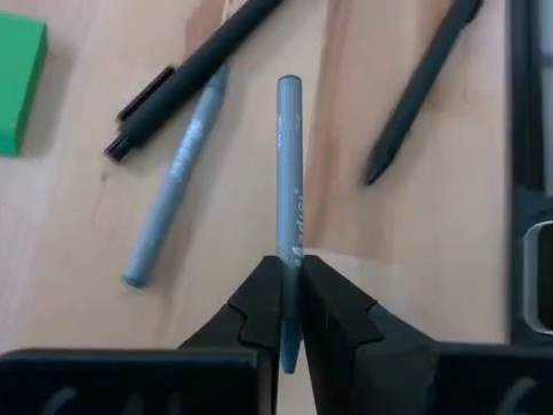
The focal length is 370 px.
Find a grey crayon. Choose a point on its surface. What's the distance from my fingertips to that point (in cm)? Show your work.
Where the fingertips would meet: pixel (294, 276), depth ~ 11.0 cm
Grey crayon: pixel (289, 173), depth ~ 10.6 cm
Forward = object depth - fingertip depth = 10.6 - 11.0 = -0.4 cm
Right of the fingertips ~ -0.2 cm
Down from the fingertips ~ -3.0 cm
Distance = sqrt(forward**2 + right**2 + down**2) = sqrt((-0.4)**2 + (-0.2)**2 + (-3.0)**2) = 3.0 cm
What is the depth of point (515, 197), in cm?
16.4
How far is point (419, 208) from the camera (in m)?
0.154
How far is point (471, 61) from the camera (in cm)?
17.4
